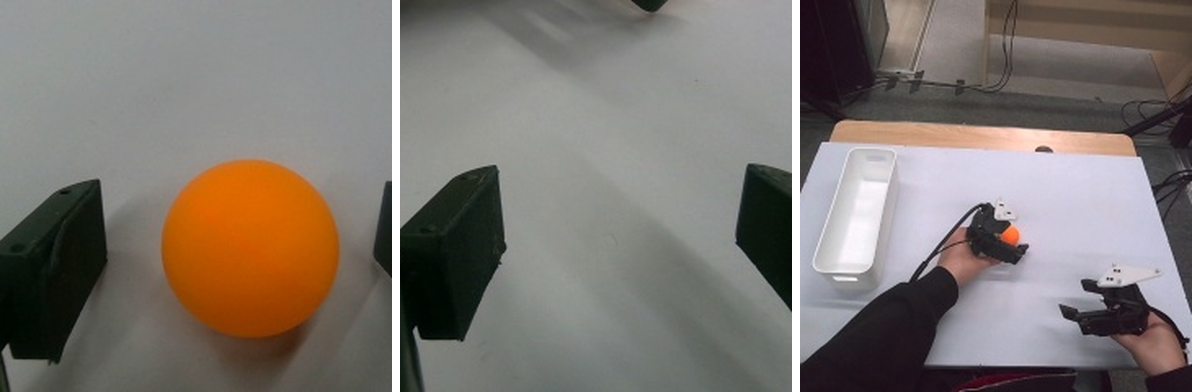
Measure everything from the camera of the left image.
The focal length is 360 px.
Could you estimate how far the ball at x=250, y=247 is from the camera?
Roughly 6.8 centimeters from the viewpoint.

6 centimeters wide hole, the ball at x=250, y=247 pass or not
yes

